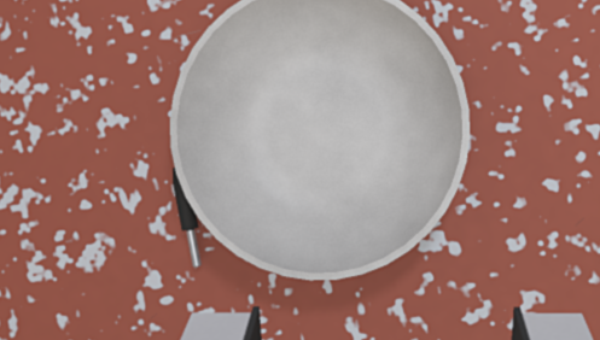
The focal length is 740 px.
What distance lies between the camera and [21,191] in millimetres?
380

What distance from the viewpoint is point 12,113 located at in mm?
380

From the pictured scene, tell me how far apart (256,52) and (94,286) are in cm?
14.0

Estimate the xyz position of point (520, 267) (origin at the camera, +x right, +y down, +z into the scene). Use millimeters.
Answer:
(102, 45, 334)

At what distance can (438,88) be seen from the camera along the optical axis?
1.046 feet

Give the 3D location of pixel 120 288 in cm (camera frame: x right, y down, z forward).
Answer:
(-8.6, 5.7, 37.2)

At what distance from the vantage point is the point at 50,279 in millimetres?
379

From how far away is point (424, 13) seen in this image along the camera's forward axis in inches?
13.32

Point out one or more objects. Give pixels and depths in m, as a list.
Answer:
- bowl (320,128): 0.346 m
- plug (186,220): 0.356 m

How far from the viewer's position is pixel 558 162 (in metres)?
0.33

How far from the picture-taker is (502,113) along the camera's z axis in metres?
0.33

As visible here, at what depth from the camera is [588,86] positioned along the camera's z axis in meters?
0.33
